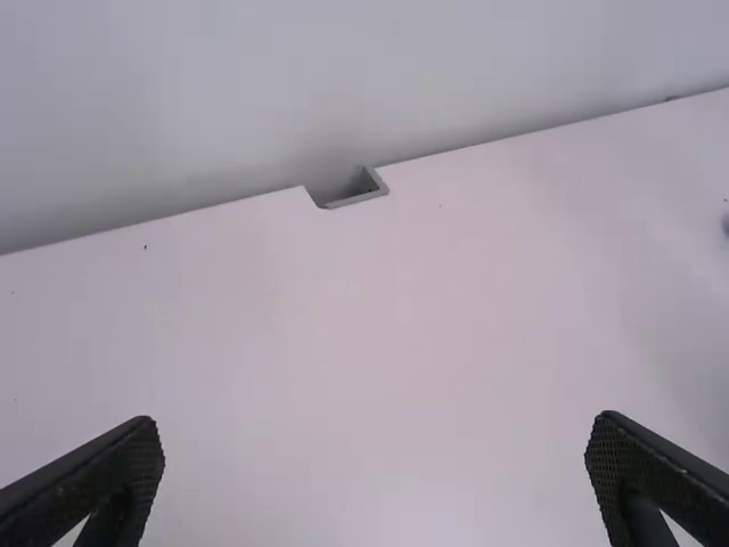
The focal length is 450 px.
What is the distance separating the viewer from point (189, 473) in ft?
0.721

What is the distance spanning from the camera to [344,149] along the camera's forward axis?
379 millimetres

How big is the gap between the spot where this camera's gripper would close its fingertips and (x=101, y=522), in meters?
0.053

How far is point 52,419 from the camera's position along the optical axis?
22.0cm

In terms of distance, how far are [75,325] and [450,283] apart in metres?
0.241

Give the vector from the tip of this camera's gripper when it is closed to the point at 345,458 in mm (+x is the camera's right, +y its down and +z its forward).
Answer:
(-16, 64, 146)

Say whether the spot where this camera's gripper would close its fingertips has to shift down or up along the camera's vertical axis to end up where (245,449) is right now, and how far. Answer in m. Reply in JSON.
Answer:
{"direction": "down", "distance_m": 0.056}

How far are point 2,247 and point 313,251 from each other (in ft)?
0.657

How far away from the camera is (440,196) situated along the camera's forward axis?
0.386 metres

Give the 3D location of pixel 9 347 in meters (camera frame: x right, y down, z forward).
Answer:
(-0.195, 0.037, 0.236)

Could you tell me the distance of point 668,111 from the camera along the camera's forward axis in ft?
1.947

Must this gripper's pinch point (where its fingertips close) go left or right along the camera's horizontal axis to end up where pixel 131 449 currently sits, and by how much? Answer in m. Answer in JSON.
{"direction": "left", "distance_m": 0.047}

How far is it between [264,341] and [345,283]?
0.070m

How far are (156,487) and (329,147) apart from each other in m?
0.314

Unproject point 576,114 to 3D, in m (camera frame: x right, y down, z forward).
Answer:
(0.243, -0.196, 0.531)

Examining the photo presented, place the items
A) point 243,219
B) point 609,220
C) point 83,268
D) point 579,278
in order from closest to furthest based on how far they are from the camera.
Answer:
point 83,268, point 243,219, point 579,278, point 609,220

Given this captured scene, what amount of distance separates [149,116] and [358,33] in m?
0.146

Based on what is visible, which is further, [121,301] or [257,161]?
[257,161]

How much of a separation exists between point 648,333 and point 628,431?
0.315 meters

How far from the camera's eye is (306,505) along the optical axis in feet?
0.734

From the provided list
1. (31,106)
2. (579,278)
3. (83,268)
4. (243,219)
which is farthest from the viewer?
(579,278)

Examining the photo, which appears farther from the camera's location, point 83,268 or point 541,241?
point 541,241

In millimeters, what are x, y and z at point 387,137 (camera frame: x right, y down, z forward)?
(12, -124, 393)

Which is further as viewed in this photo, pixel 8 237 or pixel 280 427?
pixel 8 237

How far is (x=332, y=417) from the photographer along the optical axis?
253 millimetres

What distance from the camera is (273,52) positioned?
0.280 metres

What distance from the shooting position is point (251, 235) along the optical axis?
31.6cm
